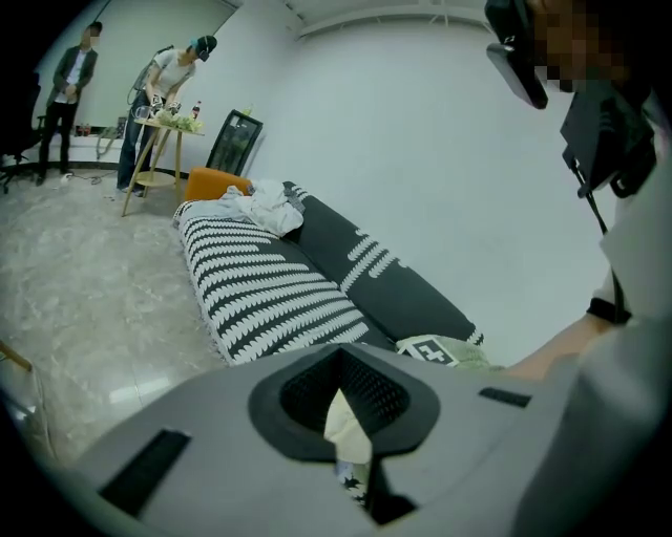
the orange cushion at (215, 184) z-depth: 65.3cm.
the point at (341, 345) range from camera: 9.9cm.
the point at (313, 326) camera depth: 43.4cm.
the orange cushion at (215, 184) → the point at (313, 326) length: 84.5cm.
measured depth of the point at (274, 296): 45.4cm.
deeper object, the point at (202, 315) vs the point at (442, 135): The point at (442, 135).
